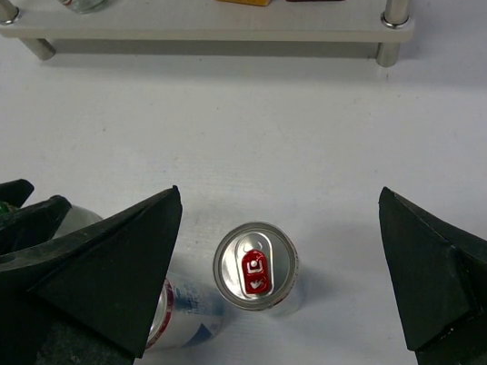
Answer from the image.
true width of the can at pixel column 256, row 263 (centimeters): 5.1
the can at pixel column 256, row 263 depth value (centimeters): 21.4
